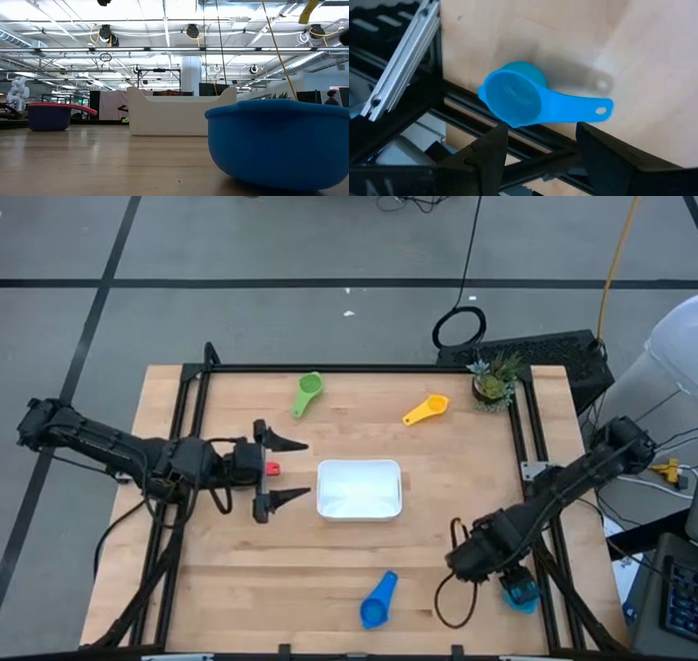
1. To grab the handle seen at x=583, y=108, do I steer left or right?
Right.
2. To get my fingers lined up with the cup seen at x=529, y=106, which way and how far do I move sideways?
0.2 inches to the left.
